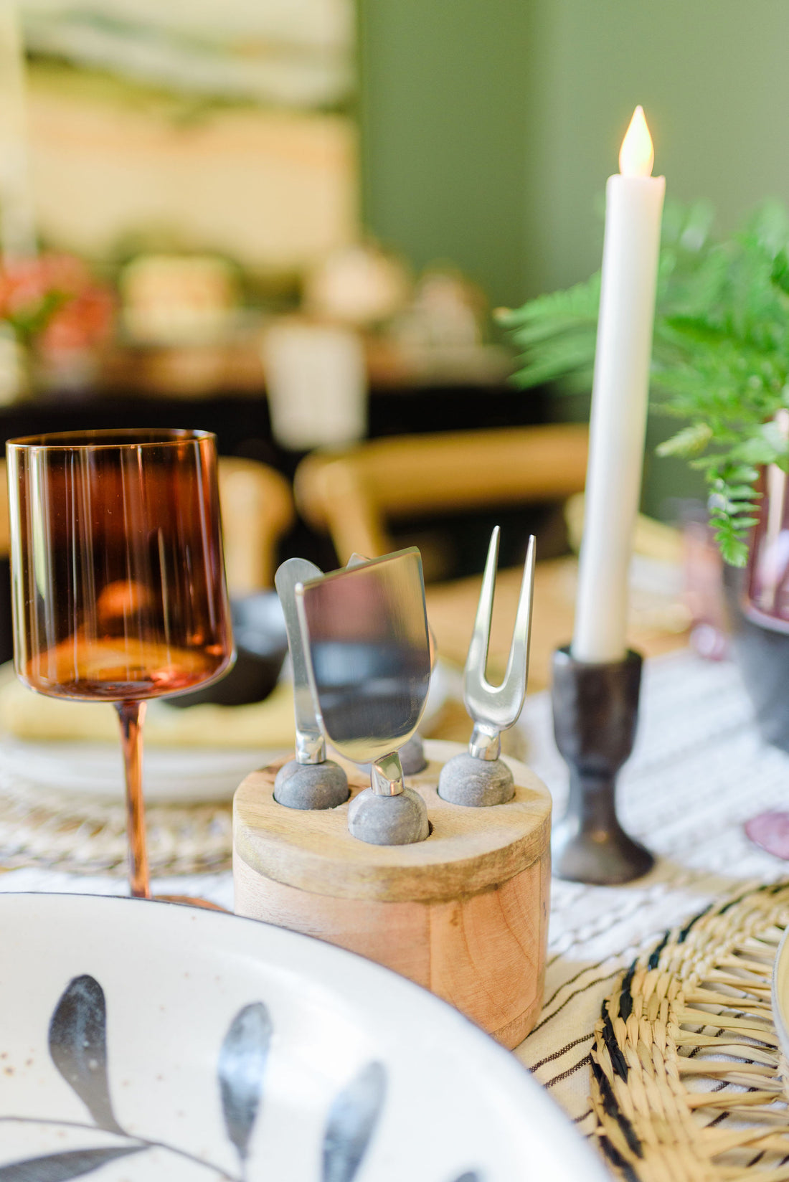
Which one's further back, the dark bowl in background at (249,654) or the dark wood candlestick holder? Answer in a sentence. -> Between the dark bowl in background at (249,654) and the dark wood candlestick holder, the more distant from the lens is the dark bowl in background.
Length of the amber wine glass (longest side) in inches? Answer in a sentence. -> Taking its longest dimension, the amber wine glass measures about 6.8 inches.
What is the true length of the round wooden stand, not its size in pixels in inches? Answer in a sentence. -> The true length of the round wooden stand, not its pixel size, is 4.2 inches.
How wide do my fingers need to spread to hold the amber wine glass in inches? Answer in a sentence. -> A grasp on the amber wine glass requires a jaw opening of about 3.1 inches.
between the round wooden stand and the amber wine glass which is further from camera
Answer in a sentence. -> Of the round wooden stand and the amber wine glass, the one with the larger depth is the amber wine glass.
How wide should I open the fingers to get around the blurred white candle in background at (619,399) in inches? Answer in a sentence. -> The span of the blurred white candle in background at (619,399) from edge to edge is 0.8 inches.
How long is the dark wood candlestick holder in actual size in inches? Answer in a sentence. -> Judging from the image, the dark wood candlestick holder is about 3.7 inches long.
